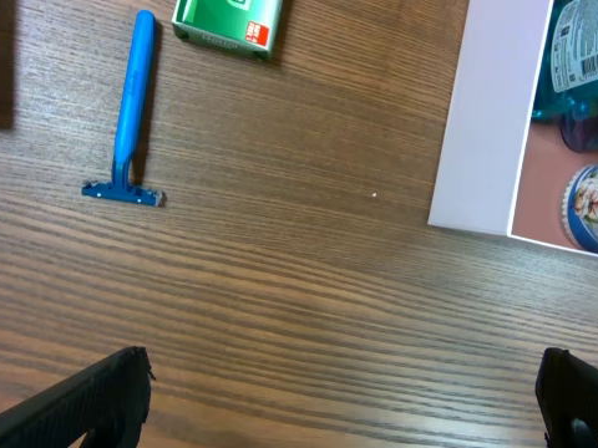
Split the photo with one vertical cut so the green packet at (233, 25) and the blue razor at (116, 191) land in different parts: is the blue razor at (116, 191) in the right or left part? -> left
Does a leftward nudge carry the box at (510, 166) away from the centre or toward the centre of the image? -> toward the centre
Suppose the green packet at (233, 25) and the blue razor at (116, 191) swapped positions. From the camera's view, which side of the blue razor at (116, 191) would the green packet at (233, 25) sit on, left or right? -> left
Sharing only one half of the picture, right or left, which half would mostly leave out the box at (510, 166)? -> left
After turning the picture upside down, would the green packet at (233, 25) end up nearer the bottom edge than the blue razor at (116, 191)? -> yes
